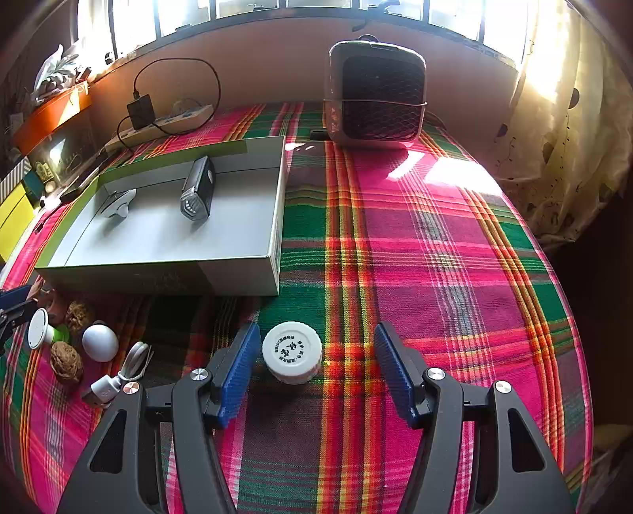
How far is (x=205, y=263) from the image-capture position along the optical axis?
111mm

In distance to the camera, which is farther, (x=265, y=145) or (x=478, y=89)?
(x=478, y=89)

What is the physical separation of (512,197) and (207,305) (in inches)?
25.07

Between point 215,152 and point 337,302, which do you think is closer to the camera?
point 337,302

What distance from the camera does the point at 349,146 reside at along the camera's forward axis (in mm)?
258

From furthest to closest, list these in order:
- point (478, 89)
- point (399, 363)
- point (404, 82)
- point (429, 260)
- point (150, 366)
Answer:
point (478, 89)
point (404, 82)
point (429, 260)
point (150, 366)
point (399, 363)

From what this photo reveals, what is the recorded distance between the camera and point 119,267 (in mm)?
111

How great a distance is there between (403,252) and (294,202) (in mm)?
95

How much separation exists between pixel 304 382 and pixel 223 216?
0.457ft

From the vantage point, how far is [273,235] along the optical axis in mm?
125

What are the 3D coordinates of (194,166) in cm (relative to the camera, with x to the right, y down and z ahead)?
(-10.9, -9.0, 18.9)

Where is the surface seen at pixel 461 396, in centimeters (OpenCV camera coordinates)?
(4.8, 4.3, 6.1)

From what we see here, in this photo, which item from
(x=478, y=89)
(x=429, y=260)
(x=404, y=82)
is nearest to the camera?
(x=429, y=260)

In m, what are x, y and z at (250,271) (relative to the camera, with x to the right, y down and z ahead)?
(-0.032, 0.003, 0.119)

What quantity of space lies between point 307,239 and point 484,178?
0.25 meters

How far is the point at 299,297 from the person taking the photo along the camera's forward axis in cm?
13.9

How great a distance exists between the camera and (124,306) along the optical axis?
131 millimetres

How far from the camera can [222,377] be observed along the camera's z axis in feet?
0.24

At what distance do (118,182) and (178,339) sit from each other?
23.2cm

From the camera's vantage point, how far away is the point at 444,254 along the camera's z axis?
0.16 m

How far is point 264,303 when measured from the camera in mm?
136

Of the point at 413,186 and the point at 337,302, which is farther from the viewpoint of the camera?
the point at 413,186

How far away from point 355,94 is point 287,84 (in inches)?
10.98
